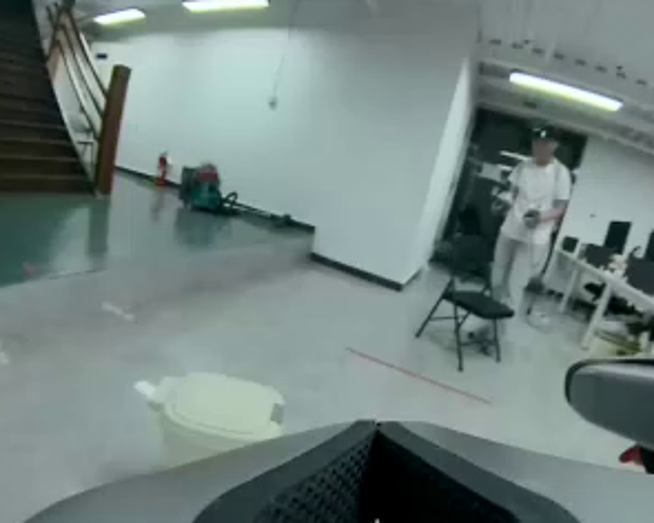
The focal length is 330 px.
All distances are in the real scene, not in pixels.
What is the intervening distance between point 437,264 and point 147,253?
377.9 centimetres

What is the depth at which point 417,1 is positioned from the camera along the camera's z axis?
2679 millimetres

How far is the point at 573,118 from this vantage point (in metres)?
3.71

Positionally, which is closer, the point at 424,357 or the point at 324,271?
the point at 424,357

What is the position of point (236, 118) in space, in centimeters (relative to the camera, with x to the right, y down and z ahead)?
(-106.3, -163.1, 365.4)

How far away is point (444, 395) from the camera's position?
5.224 ft

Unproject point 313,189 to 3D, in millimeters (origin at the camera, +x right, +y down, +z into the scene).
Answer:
(-141, -734, 3374)

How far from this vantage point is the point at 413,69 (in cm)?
280.0

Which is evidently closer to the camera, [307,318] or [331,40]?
[307,318]

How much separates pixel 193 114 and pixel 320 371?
3.68 m

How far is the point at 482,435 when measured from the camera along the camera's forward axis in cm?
132.3

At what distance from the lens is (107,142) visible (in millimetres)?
2859

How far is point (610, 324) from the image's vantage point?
2282mm

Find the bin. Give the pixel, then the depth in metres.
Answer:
[216, 408], 0.717 metres

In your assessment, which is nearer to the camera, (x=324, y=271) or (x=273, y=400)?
(x=273, y=400)

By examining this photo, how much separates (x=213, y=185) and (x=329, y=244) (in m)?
1.32

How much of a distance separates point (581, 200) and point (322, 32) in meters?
4.21

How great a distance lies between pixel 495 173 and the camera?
4.65m
